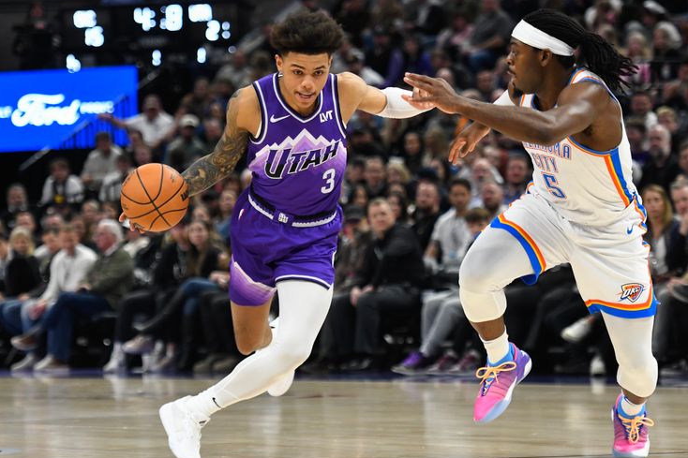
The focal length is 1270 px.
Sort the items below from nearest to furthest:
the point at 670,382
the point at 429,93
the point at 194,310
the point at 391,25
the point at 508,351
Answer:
the point at 429,93 < the point at 508,351 < the point at 670,382 < the point at 194,310 < the point at 391,25

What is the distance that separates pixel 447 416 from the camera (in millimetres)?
7024

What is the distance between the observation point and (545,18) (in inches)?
205

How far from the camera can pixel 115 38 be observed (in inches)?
732

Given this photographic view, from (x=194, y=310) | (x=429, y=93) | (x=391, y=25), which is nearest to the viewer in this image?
(x=429, y=93)

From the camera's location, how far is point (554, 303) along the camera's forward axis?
9849 millimetres

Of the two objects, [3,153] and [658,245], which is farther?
[3,153]

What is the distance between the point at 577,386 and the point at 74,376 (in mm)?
4670

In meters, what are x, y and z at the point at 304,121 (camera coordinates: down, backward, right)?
(-0.45, -5.26, -0.16)

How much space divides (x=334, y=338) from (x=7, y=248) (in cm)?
464

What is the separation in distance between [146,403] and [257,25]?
11267 mm

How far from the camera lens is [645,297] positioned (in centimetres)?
526

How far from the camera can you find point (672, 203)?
10782 mm

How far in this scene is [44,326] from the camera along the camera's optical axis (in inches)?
494

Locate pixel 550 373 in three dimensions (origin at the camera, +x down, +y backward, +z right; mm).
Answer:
(1179, -10363, 1687)

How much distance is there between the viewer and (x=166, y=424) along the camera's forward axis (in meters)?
5.03

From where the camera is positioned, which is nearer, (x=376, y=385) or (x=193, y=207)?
(x=376, y=385)

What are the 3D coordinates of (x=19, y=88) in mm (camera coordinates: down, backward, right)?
(-2029, -18336, -4688)

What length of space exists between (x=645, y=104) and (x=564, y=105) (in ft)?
23.8

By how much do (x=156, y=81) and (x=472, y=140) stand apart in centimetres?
1302

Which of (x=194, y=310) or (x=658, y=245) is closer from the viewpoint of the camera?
(x=658, y=245)

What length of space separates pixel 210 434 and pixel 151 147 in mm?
10076

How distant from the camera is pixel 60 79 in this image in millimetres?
18008
